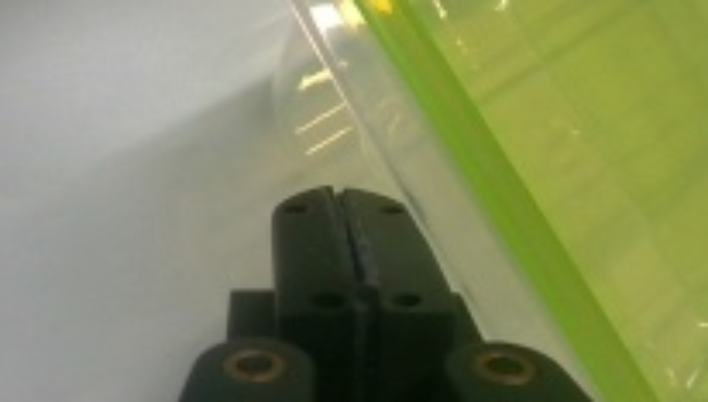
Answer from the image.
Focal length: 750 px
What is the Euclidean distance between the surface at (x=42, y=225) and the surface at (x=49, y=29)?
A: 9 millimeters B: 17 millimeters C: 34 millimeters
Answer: C
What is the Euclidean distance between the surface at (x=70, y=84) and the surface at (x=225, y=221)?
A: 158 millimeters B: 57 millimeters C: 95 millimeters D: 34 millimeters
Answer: D
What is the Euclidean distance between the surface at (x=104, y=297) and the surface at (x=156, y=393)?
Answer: 17 millimeters
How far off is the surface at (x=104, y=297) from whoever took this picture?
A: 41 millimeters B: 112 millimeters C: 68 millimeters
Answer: B
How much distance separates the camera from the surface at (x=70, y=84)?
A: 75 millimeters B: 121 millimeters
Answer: B
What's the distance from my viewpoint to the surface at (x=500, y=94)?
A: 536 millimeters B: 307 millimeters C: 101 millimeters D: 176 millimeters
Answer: D
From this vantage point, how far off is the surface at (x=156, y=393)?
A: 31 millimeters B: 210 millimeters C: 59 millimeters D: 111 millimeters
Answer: D
